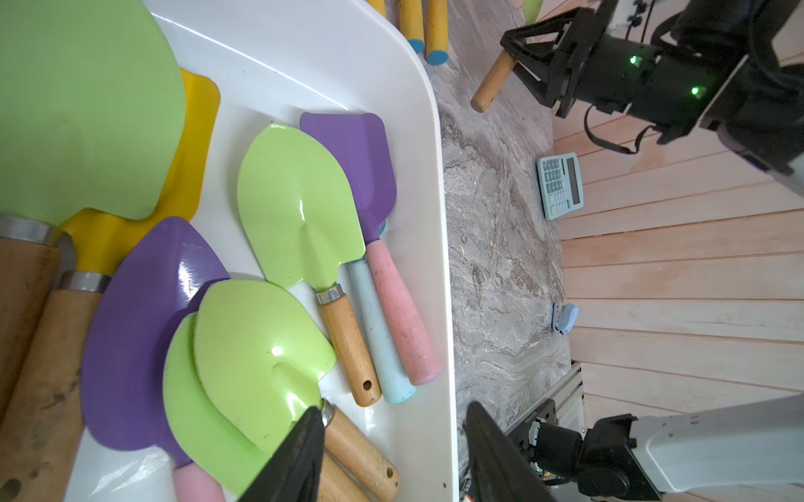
Give me a length estimate for the wooden handle at x=347, y=340.
7.7 cm
Quick check: the wooden handle at x=347, y=340 wider than 4.9 cm?
no
Which has the larger depth value, the wooden handle at x=347, y=340 or the purple blade at x=163, y=277?
the wooden handle
